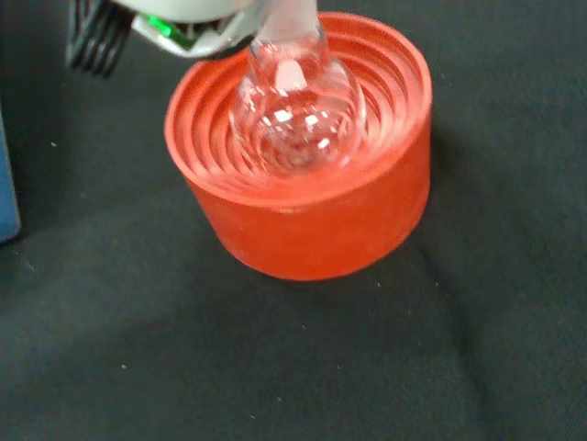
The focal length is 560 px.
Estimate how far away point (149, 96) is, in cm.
29.2
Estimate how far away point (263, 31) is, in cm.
17.4
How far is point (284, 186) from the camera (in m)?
0.196
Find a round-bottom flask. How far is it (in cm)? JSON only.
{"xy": [297, 104], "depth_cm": 19.0}
